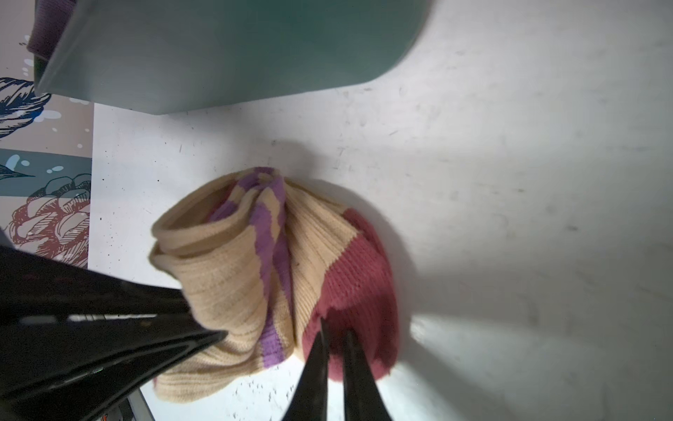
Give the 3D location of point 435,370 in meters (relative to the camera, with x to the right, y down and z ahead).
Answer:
(0.038, 0.059, 0.090)

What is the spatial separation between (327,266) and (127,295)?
0.074 metres

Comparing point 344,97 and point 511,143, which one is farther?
point 344,97

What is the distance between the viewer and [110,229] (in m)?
0.392

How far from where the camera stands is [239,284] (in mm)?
87

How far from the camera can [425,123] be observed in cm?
8.6

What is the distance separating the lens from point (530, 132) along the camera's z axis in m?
0.069

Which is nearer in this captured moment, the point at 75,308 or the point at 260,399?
the point at 75,308

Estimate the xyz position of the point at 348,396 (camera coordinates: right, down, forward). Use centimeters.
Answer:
(0.4, 4.8, 6.4)

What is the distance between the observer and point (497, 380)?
0.257 feet

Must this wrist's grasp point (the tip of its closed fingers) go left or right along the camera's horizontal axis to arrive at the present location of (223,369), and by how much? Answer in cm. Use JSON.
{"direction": "left", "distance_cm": 4.9}

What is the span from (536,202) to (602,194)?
13 mm

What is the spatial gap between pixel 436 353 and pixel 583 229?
2.38 inches

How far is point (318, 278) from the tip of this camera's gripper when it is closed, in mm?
24

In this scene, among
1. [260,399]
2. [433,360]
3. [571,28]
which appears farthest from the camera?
[260,399]

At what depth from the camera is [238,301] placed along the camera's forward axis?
89 mm

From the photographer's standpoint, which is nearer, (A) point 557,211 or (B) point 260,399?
(A) point 557,211

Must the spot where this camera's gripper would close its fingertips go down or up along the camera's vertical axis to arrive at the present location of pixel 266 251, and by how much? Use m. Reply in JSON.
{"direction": "up", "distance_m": 0.033}

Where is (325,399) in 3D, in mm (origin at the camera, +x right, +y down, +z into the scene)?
(-3, 53, 69)

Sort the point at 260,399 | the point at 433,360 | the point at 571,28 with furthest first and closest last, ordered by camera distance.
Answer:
the point at 260,399
the point at 433,360
the point at 571,28

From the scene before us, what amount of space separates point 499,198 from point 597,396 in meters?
0.056

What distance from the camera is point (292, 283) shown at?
11.8 centimetres

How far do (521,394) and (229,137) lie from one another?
0.191 meters

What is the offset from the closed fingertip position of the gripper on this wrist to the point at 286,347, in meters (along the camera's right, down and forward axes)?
(-0.023, 0.015, 0.022)

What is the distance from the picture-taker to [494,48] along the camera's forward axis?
0.074 metres

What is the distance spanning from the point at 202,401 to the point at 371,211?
8.84 inches

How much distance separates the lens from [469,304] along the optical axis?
0.082 m
